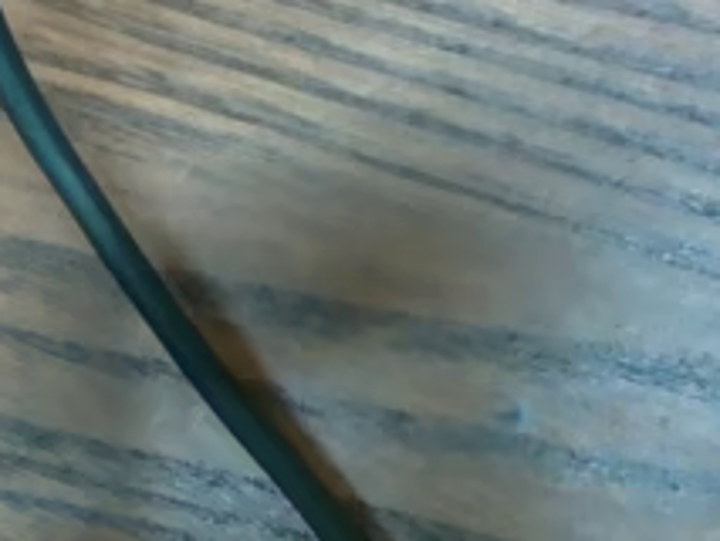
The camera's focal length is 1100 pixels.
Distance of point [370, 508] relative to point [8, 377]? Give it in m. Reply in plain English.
A straight line from point [8, 377] to point [370, 508] would be 0.044 m long.

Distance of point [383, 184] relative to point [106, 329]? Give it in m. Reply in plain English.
A straight line from point [106, 329] to point [383, 184] would be 0.035 m long.

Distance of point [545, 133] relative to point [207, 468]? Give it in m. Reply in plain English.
A straight line from point [207, 468] to point [545, 133] would be 0.051 m long.

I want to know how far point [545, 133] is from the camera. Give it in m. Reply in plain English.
As far as I can tell, point [545, 133] is 0.126 m from the camera.

